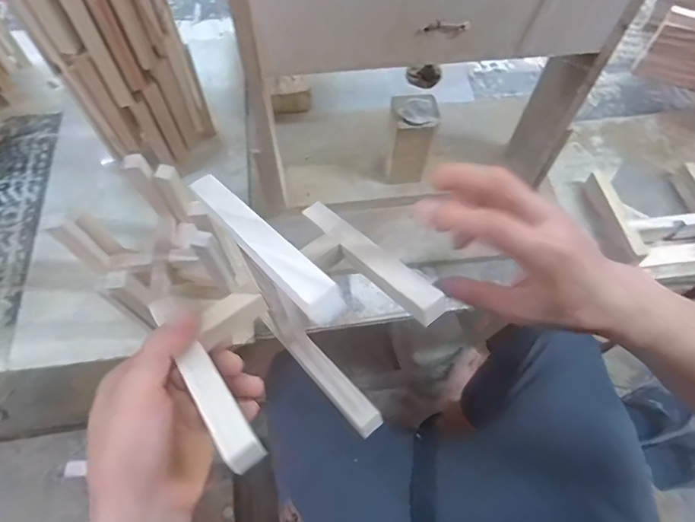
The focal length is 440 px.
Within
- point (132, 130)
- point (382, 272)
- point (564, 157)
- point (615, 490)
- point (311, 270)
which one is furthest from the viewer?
point (564, 157)

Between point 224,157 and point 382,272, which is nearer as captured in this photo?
point 382,272

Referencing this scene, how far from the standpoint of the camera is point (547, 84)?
54.3 centimetres

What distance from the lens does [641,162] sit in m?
0.725

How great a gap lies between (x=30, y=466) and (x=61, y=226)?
0.509m

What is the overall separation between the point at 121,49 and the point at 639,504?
2.555 ft

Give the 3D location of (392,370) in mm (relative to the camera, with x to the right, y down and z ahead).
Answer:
(122, 297, 1189)

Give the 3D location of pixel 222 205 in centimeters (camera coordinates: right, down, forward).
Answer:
(-7.9, -3.5, 27.7)

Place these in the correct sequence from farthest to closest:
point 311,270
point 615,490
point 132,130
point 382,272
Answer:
point 132,130 → point 615,490 → point 382,272 → point 311,270

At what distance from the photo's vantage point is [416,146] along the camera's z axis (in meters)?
0.589

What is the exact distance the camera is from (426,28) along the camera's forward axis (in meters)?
0.413

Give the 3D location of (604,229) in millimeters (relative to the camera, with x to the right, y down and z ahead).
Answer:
(377, -46, 644)

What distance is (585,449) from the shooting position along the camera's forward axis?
52.5 cm

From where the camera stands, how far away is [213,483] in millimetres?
693

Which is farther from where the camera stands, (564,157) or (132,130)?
(564,157)

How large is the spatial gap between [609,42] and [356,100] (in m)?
0.431

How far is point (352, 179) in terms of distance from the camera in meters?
0.663

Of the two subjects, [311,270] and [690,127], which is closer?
[311,270]

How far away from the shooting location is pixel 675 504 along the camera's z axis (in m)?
1.084

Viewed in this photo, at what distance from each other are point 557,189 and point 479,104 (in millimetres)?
218

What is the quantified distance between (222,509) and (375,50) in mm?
681

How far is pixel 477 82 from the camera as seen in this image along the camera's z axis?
80.6 centimetres

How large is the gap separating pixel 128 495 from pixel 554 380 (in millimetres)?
485
